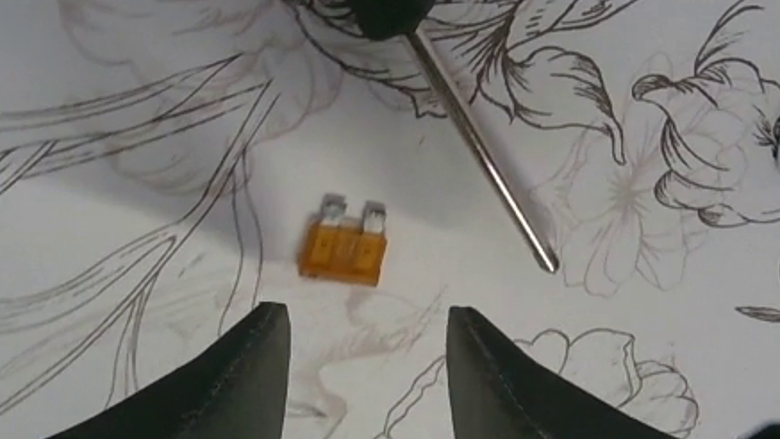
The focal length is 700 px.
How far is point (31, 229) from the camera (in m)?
0.146
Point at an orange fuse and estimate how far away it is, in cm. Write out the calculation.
Position in the image: (343, 248)
Edges: (307, 233), (384, 247)
Span in the image = √((384 − 307)² + (247 − 233)²) = 78 px
True span ≈ 1.8 cm
Depth = focal length × true span ÷ span in the image = 700 × 1.8 ÷ 78 = 16.2 cm
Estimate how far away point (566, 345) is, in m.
0.192
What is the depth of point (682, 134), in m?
0.165
